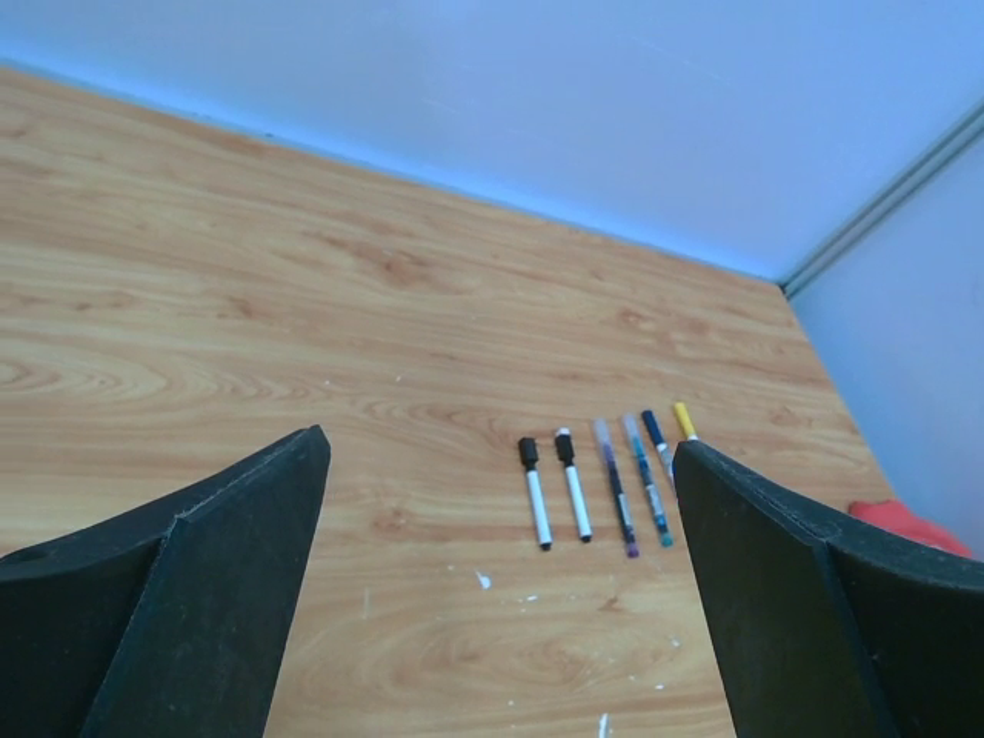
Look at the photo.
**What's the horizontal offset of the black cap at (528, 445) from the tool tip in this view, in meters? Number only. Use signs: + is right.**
0.020

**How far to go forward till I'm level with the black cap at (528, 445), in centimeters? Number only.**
22.3

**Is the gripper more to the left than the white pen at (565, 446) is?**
yes

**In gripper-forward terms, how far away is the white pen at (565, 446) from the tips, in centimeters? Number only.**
23.2

